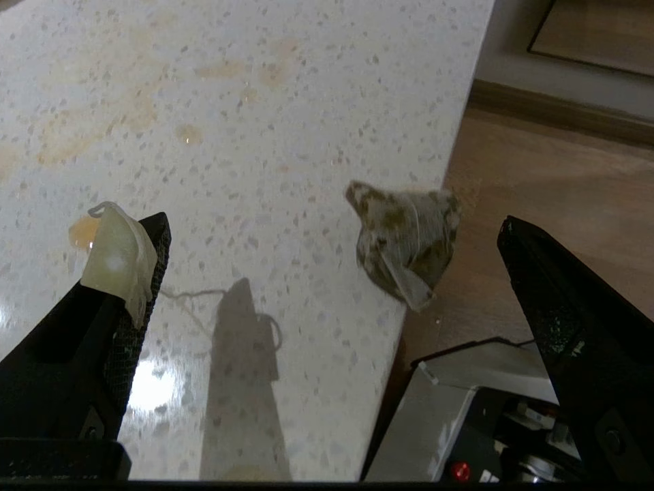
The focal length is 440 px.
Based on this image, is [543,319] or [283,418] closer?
[543,319]

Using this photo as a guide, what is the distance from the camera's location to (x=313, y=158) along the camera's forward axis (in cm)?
17.6

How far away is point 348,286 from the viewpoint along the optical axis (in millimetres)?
155

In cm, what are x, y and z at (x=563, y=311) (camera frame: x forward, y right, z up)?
(9.4, 4.8, -1.4)

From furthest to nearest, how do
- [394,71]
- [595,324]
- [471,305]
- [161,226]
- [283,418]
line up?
[471,305], [394,71], [283,418], [161,226], [595,324]

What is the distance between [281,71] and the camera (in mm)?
195

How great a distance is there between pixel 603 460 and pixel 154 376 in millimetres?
121

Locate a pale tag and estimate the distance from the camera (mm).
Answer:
(120, 256), 90 mm

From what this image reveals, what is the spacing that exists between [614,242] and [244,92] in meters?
1.139

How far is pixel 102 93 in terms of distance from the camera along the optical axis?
0.619ft

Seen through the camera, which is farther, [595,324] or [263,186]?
[263,186]

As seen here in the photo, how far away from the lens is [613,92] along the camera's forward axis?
3.715ft

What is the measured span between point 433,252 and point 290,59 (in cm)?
11.5

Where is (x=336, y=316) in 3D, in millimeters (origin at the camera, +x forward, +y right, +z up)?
(150, 3, -24)

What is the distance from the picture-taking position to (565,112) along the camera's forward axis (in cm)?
118.1

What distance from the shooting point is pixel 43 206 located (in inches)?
6.51

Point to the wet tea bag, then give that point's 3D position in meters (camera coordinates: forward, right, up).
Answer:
(404,239), at (0.133, 0.023, 0.002)

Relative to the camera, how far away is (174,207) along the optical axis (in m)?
0.166

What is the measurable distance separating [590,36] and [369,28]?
149.8 cm
